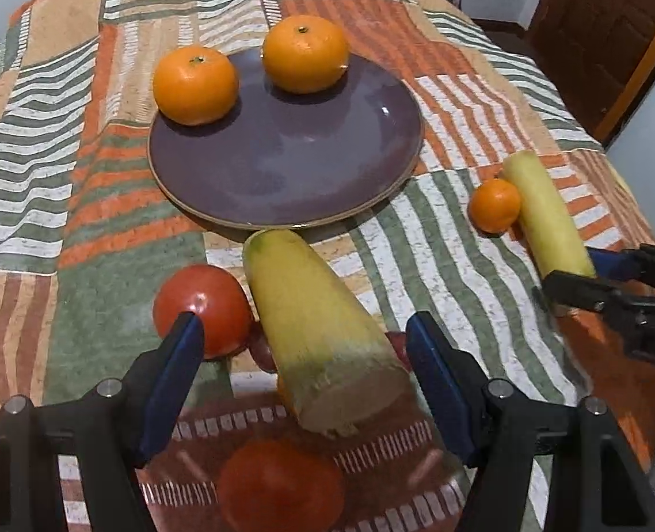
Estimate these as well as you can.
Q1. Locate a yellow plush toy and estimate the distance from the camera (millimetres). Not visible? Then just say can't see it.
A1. can't see it

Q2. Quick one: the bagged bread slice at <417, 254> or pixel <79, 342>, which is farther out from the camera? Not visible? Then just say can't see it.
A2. can't see it

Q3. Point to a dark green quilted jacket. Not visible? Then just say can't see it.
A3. can't see it

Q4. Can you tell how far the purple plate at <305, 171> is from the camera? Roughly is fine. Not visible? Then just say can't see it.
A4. ~218 millimeters

